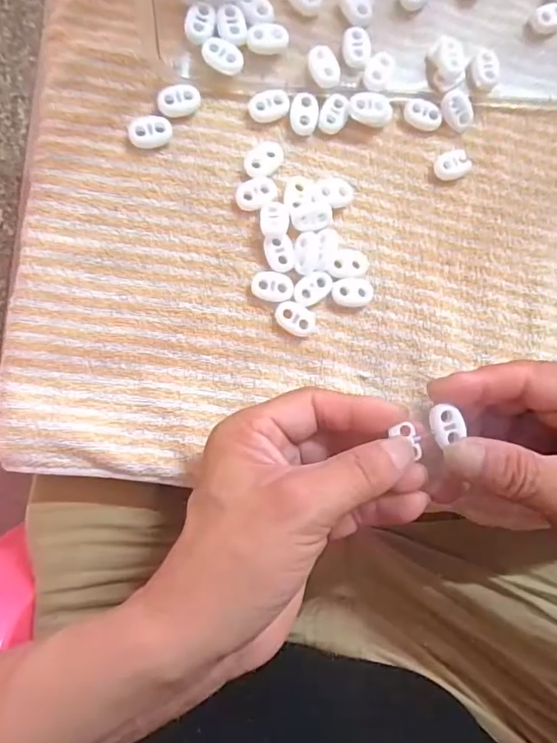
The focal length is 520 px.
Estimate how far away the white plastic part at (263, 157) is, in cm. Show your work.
Edges: (243, 159), (283, 159)
True size ≈ 2.2 cm
Size in pixels = 283 − 243 = 40 px
Depth = focal length × true size / size in pixels = 520 × 2.2 / 40 = 28.6 cm
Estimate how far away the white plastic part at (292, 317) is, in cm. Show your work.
Edges: (274, 318), (315, 318)
True size ≈ 2.2 cm
Size in pixels = 315 − 274 = 41 px
Depth = focal length × true size / size in pixels = 520 × 2.2 / 41 = 27.9 cm
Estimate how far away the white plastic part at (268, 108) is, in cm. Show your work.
Edges: (246, 106), (290, 106)
True size ≈ 2.4 cm
Size in pixels = 290 − 246 = 44 px
Depth = focal length × true size / size in pixels = 520 × 2.4 / 44 = 28.4 cm
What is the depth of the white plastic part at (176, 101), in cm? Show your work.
Edges: (156, 101), (201, 101)
True size ≈ 2.4 cm
Size in pixels = 201 − 156 = 45 px
Depth = focal length × true size / size in pixels = 520 × 2.4 / 45 = 27.7 cm
